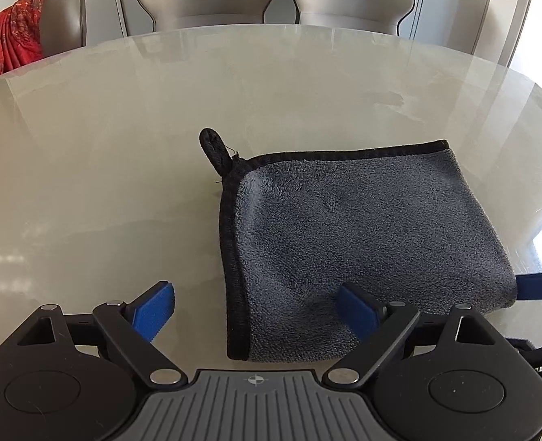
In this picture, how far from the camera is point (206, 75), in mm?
325mm
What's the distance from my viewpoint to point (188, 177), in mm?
227mm
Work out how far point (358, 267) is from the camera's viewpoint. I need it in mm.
160mm
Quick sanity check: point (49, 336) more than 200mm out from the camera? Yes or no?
no
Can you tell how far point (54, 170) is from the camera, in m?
0.231m
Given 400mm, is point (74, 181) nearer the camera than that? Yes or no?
yes
